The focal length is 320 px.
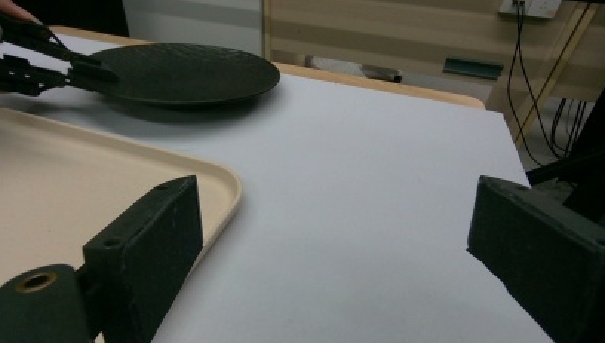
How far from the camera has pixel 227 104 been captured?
0.351m

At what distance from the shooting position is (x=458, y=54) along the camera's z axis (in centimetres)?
125.2

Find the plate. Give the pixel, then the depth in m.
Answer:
(177, 72), 0.396 m

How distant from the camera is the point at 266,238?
0.205 m

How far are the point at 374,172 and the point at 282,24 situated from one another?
1326 millimetres

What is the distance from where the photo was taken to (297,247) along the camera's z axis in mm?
201

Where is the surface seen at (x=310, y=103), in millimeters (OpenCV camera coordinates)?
(9, -77, 365)

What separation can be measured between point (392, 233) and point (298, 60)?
147.3 cm

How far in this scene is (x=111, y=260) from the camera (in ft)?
0.200

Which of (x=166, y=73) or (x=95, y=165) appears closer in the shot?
(x=95, y=165)

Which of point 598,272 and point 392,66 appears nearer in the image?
point 598,272

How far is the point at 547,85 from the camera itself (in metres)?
1.212

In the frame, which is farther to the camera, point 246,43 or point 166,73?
point 246,43

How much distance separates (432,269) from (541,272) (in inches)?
5.10

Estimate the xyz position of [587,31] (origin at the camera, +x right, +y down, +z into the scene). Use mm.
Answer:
(982, -480, 1089)

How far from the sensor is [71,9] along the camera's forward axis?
116.4cm

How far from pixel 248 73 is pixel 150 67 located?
0.120m

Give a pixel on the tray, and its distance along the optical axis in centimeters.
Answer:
[65, 177], 23.4 centimeters

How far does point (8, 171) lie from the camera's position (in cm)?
23.6
